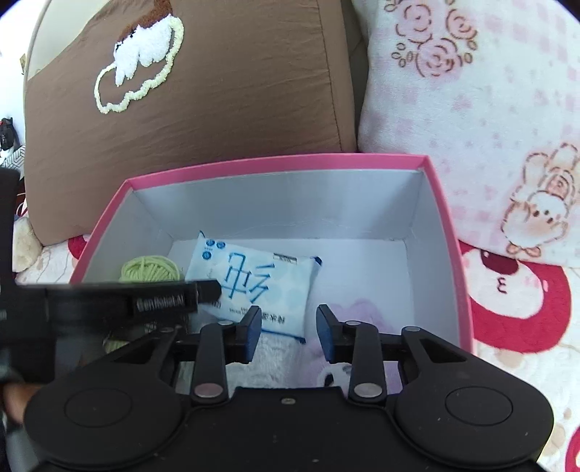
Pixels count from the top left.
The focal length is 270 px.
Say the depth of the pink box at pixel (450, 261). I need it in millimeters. Estimated at 139 mm.
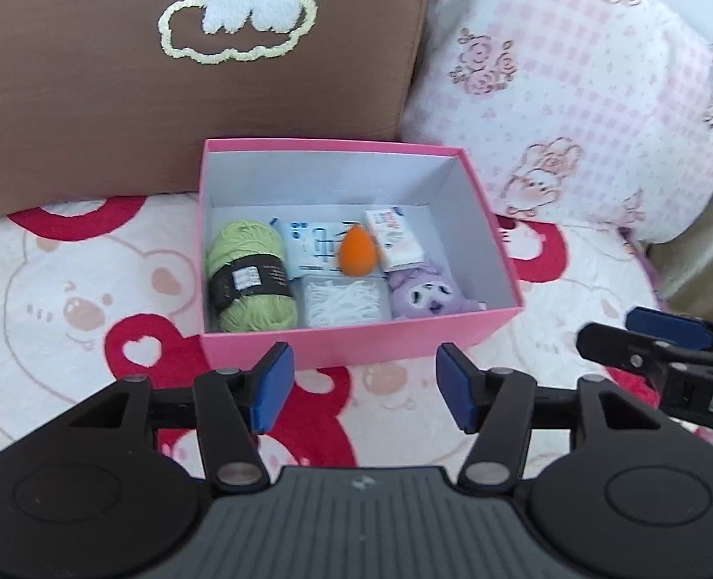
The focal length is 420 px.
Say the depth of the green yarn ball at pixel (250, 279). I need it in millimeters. Estimated at 360 mm.
